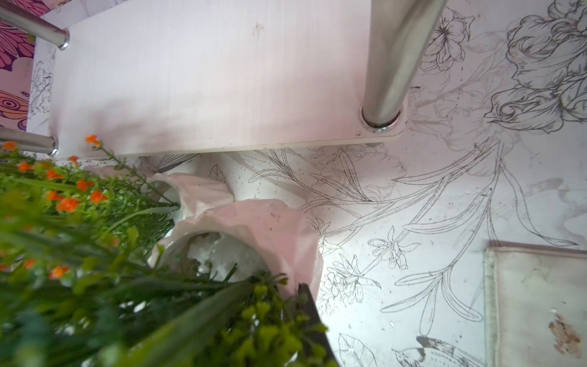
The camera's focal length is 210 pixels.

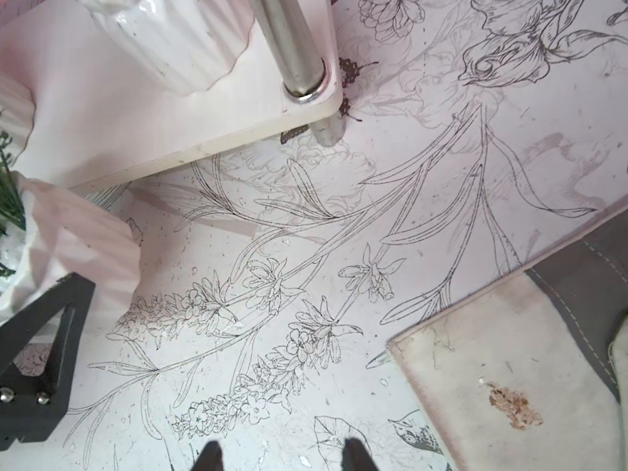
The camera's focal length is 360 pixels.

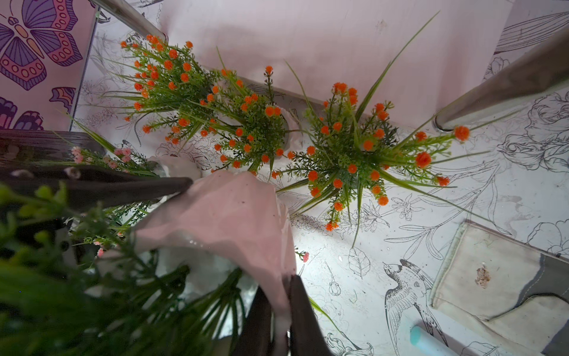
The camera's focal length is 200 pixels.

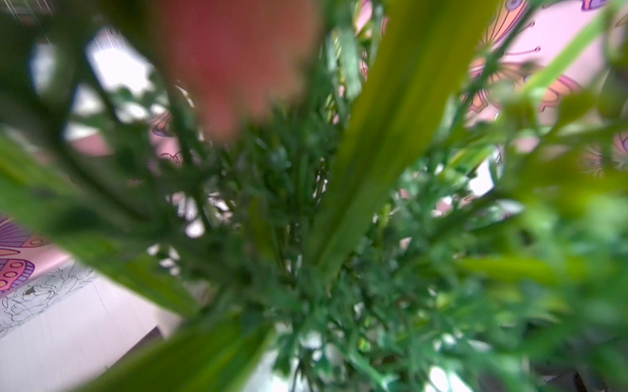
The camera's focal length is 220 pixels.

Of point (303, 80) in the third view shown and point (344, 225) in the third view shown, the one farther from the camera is point (344, 225) in the third view shown.
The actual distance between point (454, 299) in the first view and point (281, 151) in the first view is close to 8.7 inches.
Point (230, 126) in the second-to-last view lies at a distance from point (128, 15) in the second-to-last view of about 9.7 inches.
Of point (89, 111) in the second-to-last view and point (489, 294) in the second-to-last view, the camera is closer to point (489, 294) in the second-to-last view.
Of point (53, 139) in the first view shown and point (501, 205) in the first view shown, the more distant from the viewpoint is point (53, 139) in the first view shown.
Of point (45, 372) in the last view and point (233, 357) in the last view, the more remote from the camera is point (45, 372) in the last view.
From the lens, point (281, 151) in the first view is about 10.2 inches away.
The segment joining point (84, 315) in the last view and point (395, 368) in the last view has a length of 16.2 inches.
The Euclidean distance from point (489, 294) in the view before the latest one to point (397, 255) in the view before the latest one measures 4.7 inches.
